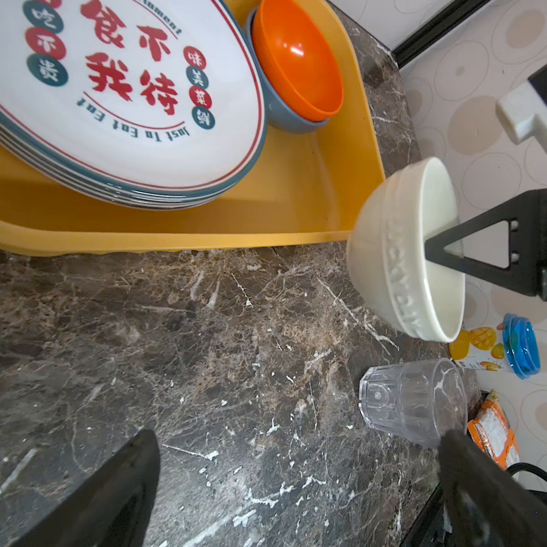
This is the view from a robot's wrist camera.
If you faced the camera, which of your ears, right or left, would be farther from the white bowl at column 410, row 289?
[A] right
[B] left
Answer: A
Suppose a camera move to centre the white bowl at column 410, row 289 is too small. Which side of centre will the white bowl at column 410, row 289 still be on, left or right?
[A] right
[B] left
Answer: A
